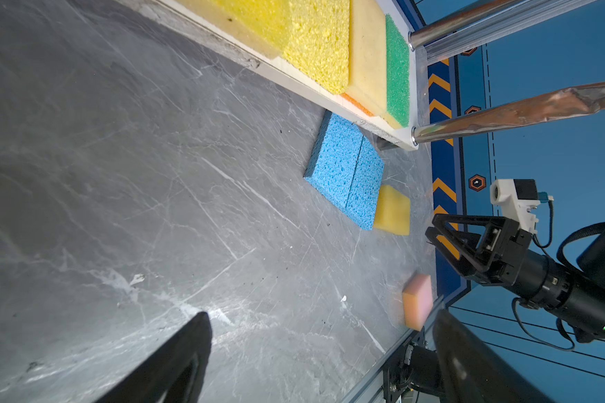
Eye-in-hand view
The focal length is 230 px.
Distance, please: fingertips to the yellow sponge at x=392, y=209.
roughly 34.1 centimeters

Compute the distance along the gripper's forward axis from the finger tips to the blue sponge at x=362, y=198.
roughly 25.1 centimeters

I need to point straight at the green sponge at x=397, y=117. How much left/right, how much up/down?
9.9 centimeters to the right, 3.4 centimeters up

the metal post at x=577, y=101 less than 90 centimeters from the end effector fingertips
Return a boolean.
true

From this vantage point, how far off is the green sponge at x=397, y=117?
roughly 29.9 centimeters

what sideways move puts the gripper in line with the blue sponge at x=362, y=198?
6.4 centimeters to the right

